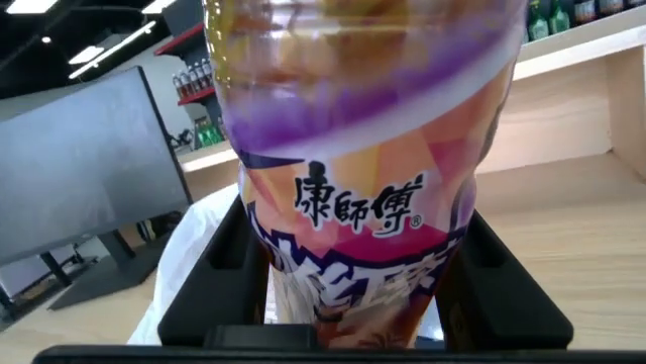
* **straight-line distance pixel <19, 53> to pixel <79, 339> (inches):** 182.8
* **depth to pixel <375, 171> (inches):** 2.5
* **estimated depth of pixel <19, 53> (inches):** 144.0
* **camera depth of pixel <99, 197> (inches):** 26.4
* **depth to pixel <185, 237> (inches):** 18.5
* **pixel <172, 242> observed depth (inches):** 17.7
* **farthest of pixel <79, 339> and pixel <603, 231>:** pixel <79, 339>
